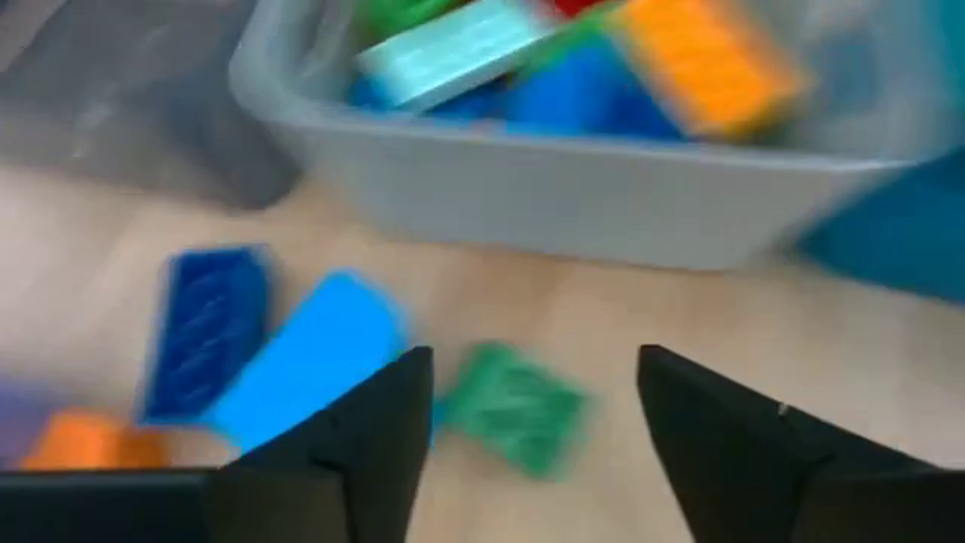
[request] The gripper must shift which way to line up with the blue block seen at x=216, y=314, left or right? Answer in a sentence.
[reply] For alignment with the blue block seen at x=216, y=314, the direction of travel is left.
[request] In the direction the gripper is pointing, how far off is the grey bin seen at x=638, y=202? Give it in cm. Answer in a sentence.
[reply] Projected onto the approach axis, the distance from the fingertips to the grey bin seen at x=638, y=202 comes to 5.4 cm.
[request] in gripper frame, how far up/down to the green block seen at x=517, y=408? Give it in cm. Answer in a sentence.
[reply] The TCP, moving up or down in the gripper frame to center on the green block seen at x=517, y=408, needs to go 4.3 cm down.
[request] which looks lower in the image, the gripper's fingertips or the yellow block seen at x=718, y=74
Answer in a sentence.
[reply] In the image, the gripper's fingertips appear lower than the yellow block seen at x=718, y=74.
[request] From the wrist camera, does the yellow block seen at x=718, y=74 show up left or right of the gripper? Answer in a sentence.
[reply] Aligning the TCP with the yellow block seen at x=718, y=74 requires a shift to the right.
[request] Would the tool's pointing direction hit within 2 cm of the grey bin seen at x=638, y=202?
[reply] No
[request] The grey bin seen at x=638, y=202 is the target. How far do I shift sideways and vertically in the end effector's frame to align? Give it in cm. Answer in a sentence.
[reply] In the end effector's frame, pointing the fingers straight at the grey bin seen at x=638, y=202 calls for a shift of 3.7 cm right and 2.5 cm up.
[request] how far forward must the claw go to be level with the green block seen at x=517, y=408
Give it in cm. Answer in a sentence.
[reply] The axial distance from the jaws to the green block seen at x=517, y=408 is 4.3 cm.
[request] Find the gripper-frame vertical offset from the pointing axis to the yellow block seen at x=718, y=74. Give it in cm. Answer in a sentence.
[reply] The up/down offset of the yellow block seen at x=718, y=74 from the tool axis, in the tool frame, is 6.4 cm up.
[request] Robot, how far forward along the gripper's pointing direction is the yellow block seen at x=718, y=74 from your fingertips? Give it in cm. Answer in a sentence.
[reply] The forward distance from the fingertips along the gripper's axis to the yellow block seen at x=718, y=74 is 9.3 cm.
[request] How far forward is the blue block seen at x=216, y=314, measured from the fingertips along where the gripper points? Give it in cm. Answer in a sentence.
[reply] The forward distance from the fingertips along the gripper's axis to the blue block seen at x=216, y=314 is 6.7 cm.
